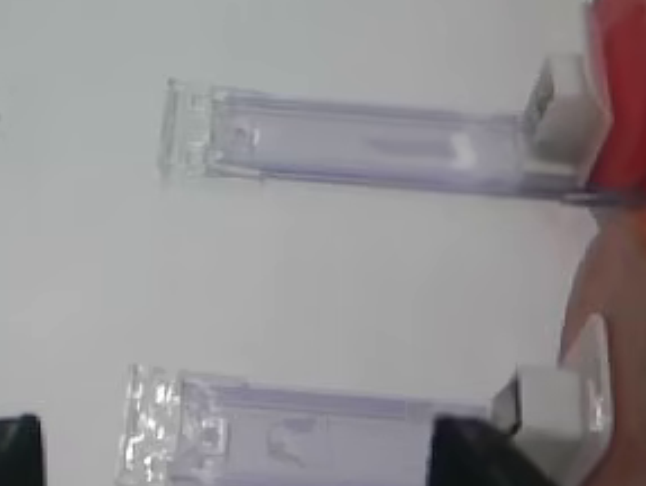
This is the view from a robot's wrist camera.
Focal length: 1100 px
distance from camera to pixel column 401, row 437 - 337 millimeters
measured depth of pixel column 187, row 397 - 337 millimeters
camera depth of pixel column 503, row 217 - 385 millimeters
depth to pixel column 46, row 61 - 403 millimeters
pixel column 187, row 397 to pixel column 399, row 210 straight line - 101 millimeters
distance from camera to pixel column 399, row 210 - 383 millimeters
pixel column 552, row 365 depth value - 356 millimeters
